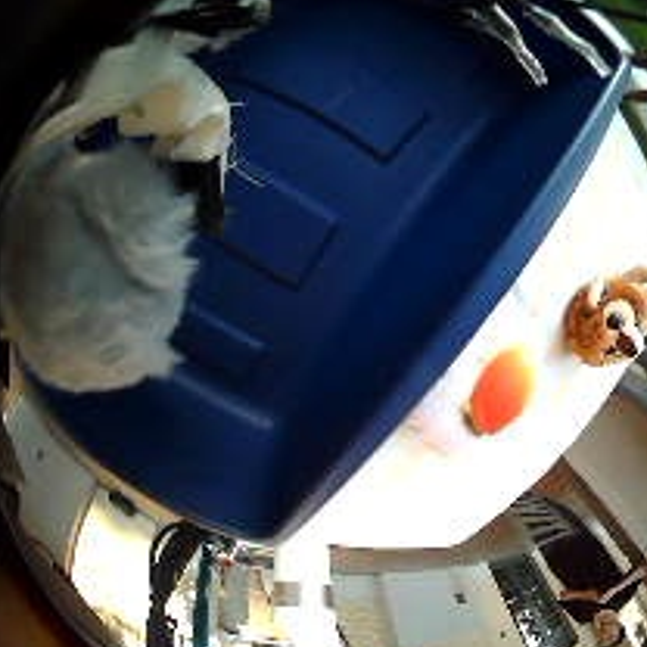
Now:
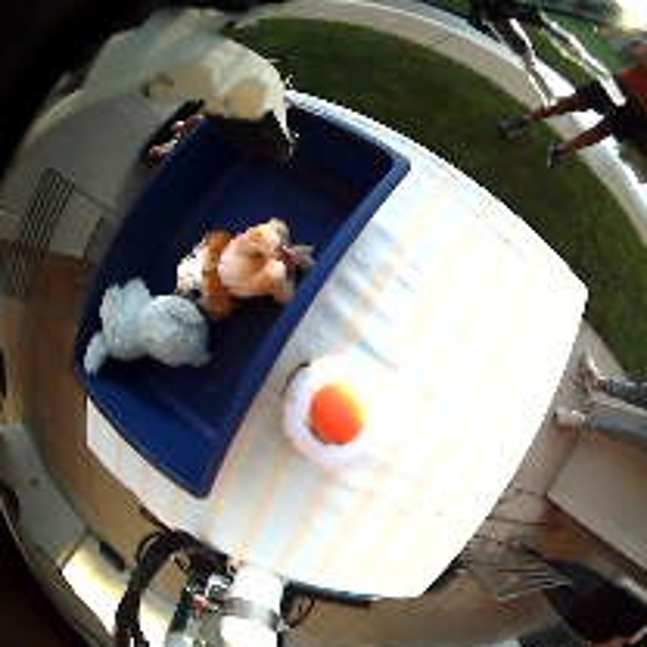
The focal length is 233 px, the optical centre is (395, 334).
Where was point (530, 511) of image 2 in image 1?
hidden
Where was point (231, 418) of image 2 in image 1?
[362, 450]
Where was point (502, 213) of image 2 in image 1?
[637, 149]
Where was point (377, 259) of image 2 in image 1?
hidden
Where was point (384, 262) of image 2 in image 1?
hidden
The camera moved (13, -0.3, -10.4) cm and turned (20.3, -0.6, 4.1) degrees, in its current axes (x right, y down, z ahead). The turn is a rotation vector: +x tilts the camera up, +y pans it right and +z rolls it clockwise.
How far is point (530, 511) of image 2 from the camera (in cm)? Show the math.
Same point in image 1: hidden, so can't triangulate
Depth by eye ≈ 124.8 cm
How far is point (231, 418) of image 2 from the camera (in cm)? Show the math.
Same point in image 1: (362, 450)
Lens distortion: too large to triangulate
Depth by eye ≈ 16.3 cm
